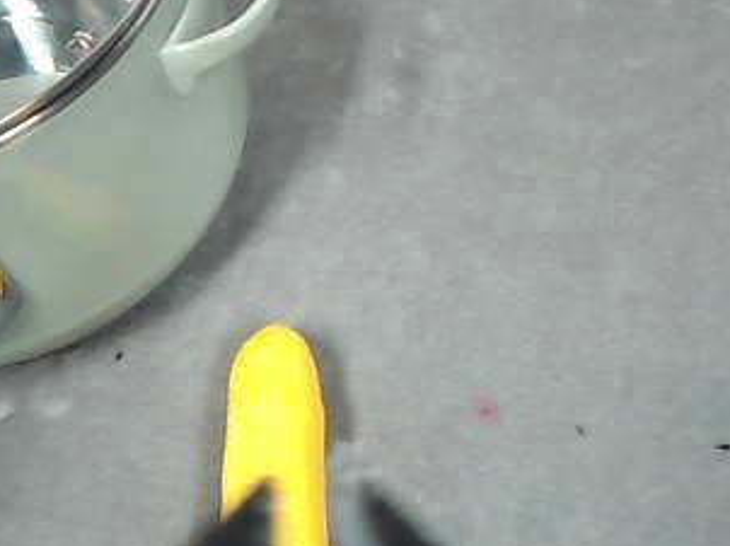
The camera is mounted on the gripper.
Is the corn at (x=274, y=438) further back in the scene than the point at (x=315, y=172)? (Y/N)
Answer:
N
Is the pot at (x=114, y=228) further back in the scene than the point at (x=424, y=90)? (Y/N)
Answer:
N
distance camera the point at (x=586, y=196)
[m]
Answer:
0.481 m
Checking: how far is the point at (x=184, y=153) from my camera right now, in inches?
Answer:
16.7 in
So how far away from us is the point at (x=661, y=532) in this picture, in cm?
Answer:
39.4 cm
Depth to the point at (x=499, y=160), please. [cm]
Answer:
49.8 cm
